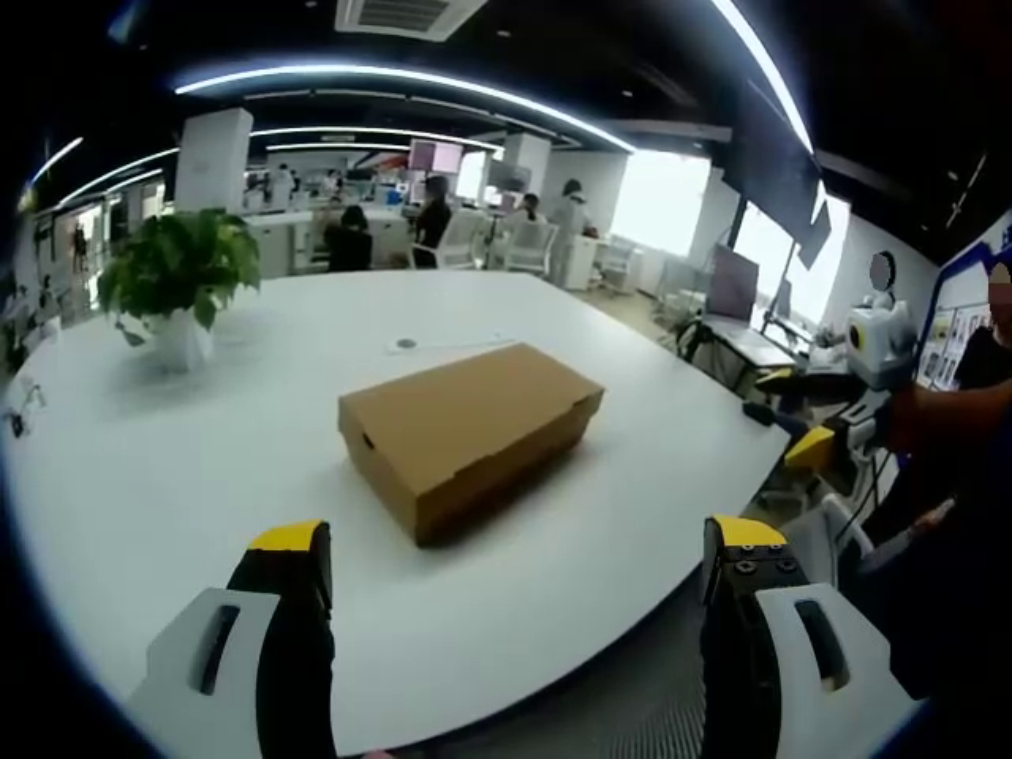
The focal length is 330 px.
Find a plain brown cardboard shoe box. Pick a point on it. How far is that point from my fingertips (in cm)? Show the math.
Where the fingertips would meet: at (511, 506), depth ≈ 12.4 cm
Plain brown cardboard shoe box: at (440, 438), depth ≈ 30.2 cm
Ahead = object depth − fingertip depth = 30.2 − 12.4 = 17.8 cm
Right of the fingertips ≈ -7.0 cm
Down from the fingertips ≈ 0.7 cm
Straight-line distance = √(ahead² + right² + down²) = √(17.8² + (-7.0)² + 0.7²) = 19.1 cm
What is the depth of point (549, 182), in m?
6.12
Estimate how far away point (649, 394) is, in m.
0.66
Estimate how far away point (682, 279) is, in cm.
438.4
